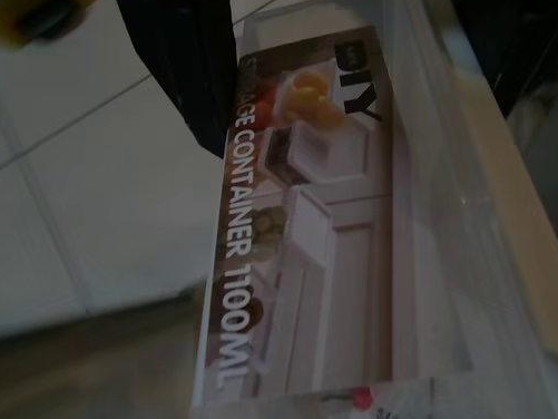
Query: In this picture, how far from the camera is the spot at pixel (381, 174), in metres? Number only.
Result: 0.083
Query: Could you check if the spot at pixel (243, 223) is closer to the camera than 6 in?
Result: Yes
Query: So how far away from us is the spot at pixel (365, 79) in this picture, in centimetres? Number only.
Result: 9.4
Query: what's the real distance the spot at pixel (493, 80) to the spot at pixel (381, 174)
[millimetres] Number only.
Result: 27
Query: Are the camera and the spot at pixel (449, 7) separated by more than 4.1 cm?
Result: Yes
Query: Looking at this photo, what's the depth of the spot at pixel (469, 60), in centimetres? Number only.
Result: 7.7
